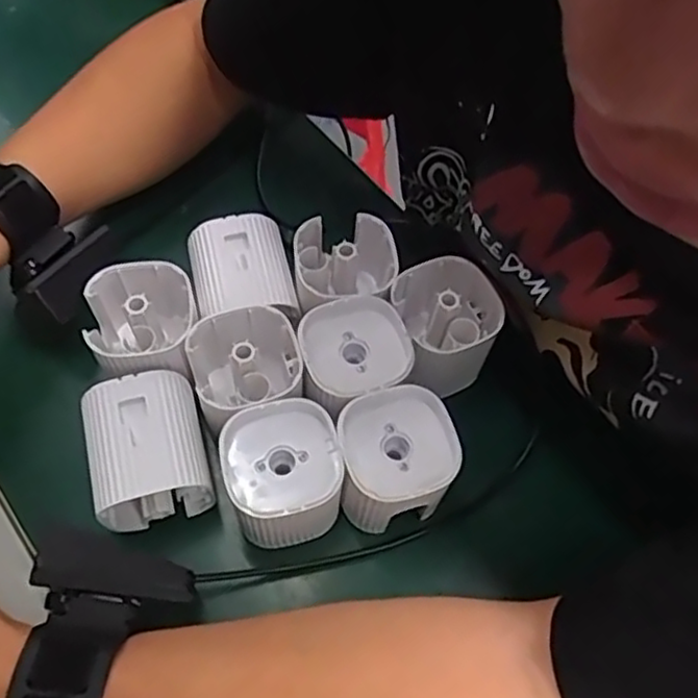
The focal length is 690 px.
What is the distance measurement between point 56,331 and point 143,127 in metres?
0.13

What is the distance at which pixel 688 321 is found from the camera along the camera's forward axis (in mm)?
265

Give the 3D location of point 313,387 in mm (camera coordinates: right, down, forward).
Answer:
(-18, 19, 339)

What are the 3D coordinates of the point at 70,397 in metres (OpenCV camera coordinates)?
(-0.171, 0.030, 0.425)

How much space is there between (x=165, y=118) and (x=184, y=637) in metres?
0.30

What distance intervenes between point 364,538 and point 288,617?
68mm

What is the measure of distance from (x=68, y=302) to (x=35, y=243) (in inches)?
1.41

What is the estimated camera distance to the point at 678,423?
282mm

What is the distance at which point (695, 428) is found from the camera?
273 millimetres

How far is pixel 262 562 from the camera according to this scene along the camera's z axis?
357mm

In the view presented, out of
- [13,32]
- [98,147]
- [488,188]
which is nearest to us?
[488,188]

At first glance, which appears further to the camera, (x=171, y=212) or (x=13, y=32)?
(x=13, y=32)

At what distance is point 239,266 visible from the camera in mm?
379

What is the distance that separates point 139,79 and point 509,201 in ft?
0.78

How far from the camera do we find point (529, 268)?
1.043ft

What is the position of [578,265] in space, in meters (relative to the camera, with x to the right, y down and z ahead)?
(0.099, -0.036, 0.300)

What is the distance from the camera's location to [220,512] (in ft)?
1.22

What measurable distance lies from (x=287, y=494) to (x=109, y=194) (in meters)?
0.22

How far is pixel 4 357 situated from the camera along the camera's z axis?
43.3 centimetres

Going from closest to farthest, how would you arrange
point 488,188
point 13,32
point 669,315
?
point 669,315, point 488,188, point 13,32

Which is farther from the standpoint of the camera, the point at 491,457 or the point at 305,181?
the point at 305,181

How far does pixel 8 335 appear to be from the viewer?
0.43m

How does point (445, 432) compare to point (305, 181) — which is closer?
point (445, 432)
